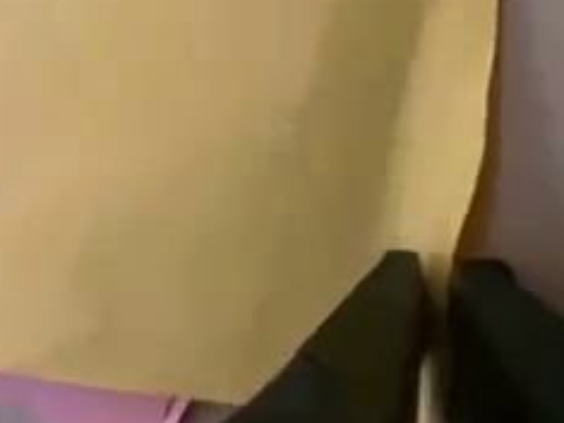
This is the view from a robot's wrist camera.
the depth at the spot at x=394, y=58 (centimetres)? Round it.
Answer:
Roughly 10cm.
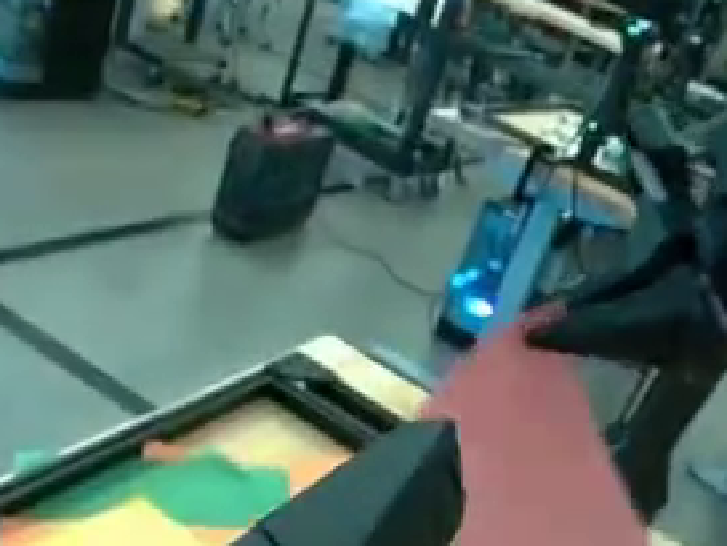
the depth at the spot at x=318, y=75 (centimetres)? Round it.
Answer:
Roughly 493cm.
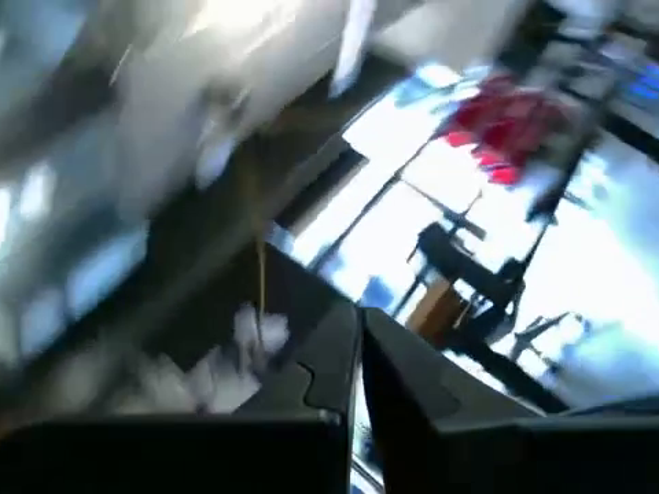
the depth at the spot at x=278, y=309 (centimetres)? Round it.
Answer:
Roughly 302cm.
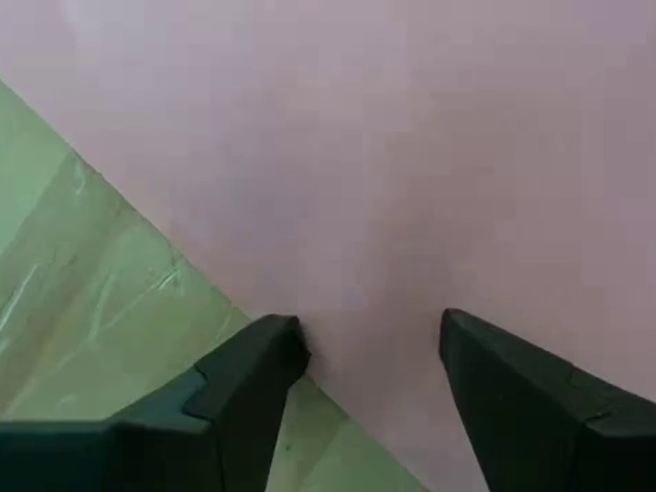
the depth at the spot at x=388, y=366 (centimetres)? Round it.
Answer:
Roughly 11cm.
